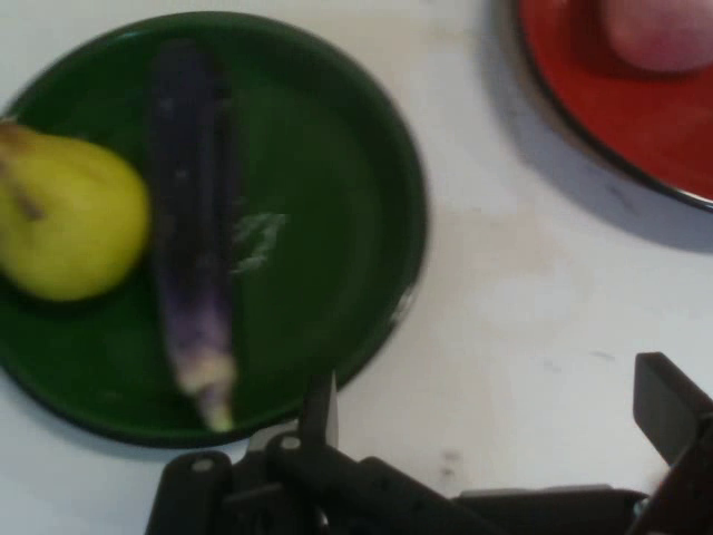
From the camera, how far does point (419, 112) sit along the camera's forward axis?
0.372 metres

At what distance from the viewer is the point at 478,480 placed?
0.304 metres

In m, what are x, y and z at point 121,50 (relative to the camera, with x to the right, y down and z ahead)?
(-0.124, -0.114, 0.359)

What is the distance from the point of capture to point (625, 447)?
0.309 m

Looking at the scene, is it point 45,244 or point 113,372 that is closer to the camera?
point 45,244

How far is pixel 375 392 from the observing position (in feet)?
1.043

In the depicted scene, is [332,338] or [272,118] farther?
[272,118]

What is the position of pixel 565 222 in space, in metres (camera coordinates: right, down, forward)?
(0.107, -0.023, 0.348)

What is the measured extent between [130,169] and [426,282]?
0.151 meters

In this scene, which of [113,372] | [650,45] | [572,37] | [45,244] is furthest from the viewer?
[572,37]

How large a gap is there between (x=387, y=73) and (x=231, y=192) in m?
0.118

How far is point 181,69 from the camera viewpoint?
1.091ft

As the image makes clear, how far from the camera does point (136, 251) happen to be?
309mm

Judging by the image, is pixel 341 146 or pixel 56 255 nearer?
pixel 56 255

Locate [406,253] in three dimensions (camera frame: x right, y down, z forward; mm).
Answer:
(23, -6, 312)

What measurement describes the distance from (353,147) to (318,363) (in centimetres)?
11.4

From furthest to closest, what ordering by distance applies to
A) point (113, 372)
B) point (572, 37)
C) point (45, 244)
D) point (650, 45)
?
1. point (572, 37)
2. point (650, 45)
3. point (113, 372)
4. point (45, 244)

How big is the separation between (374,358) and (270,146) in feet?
0.438

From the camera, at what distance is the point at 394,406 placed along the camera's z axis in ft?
1.036

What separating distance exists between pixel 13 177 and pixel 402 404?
0.626 ft

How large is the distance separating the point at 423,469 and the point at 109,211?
180 mm

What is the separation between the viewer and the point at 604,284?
0.336 m

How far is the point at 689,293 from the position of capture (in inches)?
13.17
